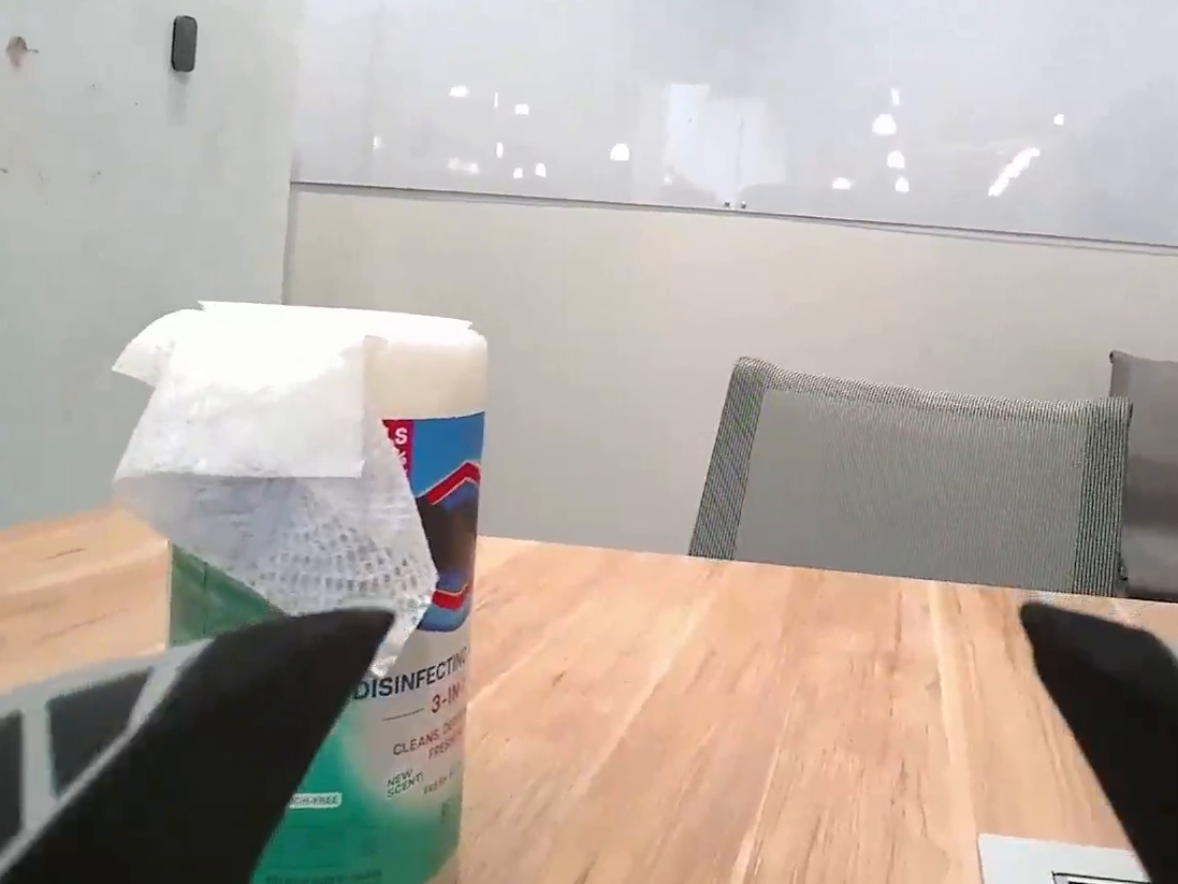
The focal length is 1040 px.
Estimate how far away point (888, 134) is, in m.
2.649
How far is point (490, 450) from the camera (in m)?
2.867
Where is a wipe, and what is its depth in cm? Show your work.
Position in the image: (259, 459)
Edge pixels: (217, 568), (366, 342)
Size in pixels = sqrt((366 - 217)^2 + (568 - 342)^2) = 271 px
Physical size: about 8.1 cm
Depth = focal length * physical size / size in pixels = 1040 * 8.1 / 271 = 31.1 cm
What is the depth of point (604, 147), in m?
2.798
